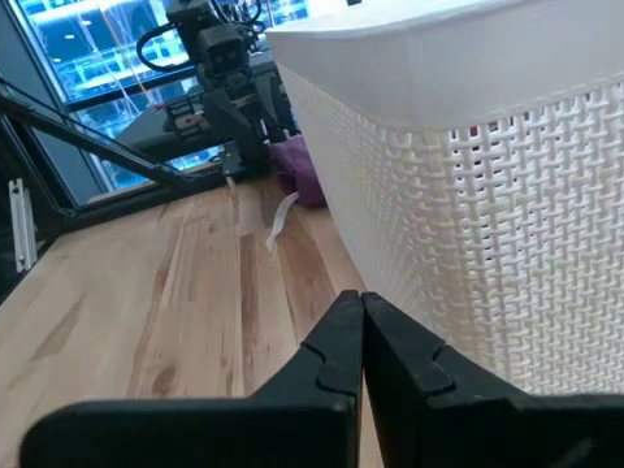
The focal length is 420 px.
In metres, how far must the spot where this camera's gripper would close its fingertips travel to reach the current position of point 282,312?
0.28

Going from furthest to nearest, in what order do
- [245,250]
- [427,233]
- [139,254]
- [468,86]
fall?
[139,254], [245,250], [427,233], [468,86]

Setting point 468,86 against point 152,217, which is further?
point 152,217

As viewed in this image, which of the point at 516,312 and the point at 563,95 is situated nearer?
the point at 563,95

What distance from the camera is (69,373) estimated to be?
1.239ft

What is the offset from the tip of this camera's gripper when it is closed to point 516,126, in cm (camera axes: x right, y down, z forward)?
(4.6, -5.1, 1.2)

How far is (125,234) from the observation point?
2.155ft

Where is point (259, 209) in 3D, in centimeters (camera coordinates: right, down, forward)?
(-7.4, -3.4, 60.0)

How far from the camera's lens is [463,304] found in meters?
0.16

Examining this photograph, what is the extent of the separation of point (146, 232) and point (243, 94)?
260 millimetres

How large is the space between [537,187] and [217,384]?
268mm

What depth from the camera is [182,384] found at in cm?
32.9

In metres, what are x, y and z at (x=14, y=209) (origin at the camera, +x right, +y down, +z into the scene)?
(-0.465, -0.038, 0.669)

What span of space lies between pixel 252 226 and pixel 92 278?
8.39 inches

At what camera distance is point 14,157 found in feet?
2.19

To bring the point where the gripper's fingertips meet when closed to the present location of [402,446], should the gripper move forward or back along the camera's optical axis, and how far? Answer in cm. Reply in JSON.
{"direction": "back", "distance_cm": 3.9}

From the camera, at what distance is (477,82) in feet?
0.37

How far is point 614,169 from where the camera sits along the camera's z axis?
0.12 m

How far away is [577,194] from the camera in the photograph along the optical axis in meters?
0.14

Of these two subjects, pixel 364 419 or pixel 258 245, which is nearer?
pixel 364 419

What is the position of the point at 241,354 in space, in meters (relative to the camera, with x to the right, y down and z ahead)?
(-0.057, 0.097, 0.342)

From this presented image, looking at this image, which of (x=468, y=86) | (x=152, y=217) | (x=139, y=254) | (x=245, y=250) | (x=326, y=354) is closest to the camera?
(x=326, y=354)

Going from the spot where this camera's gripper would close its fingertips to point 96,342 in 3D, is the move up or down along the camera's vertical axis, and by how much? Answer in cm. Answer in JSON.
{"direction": "down", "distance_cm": 8.6}

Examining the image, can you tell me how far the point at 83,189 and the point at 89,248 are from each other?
232 mm

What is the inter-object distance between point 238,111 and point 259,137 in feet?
0.57

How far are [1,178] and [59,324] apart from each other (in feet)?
1.18

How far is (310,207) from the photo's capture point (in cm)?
56.2
